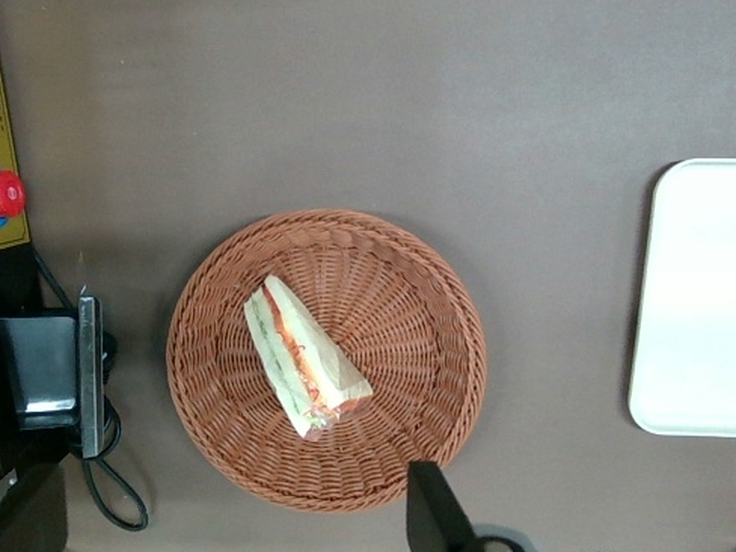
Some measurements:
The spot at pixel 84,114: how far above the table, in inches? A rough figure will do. 0
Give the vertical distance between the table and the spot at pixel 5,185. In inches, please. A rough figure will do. 3
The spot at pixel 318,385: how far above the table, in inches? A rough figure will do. 5
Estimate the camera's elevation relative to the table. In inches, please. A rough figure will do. 22
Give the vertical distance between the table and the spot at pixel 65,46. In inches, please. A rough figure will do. 0
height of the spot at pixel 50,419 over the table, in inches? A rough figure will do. 3
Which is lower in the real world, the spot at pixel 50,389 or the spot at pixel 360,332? spot at pixel 360,332
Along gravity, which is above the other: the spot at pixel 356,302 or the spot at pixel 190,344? spot at pixel 190,344
